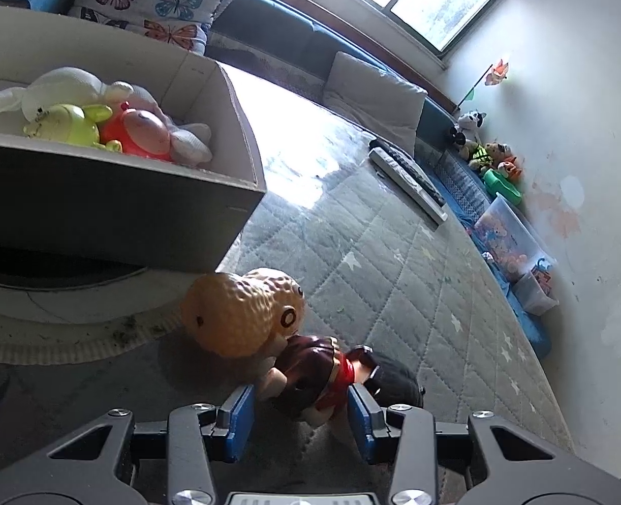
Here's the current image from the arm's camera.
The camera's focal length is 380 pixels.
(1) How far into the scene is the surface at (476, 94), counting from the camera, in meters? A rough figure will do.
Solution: The surface at (476, 94) sits about 2.32 m away.
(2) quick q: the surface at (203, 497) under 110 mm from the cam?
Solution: yes
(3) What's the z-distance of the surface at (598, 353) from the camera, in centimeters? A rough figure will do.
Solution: The depth is 140 cm.
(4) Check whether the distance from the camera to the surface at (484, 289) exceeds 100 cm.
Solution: no
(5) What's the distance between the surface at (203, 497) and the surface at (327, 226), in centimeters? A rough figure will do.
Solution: 29 cm or so.
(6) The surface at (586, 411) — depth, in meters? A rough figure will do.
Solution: It's roughly 1.36 m from the lens.
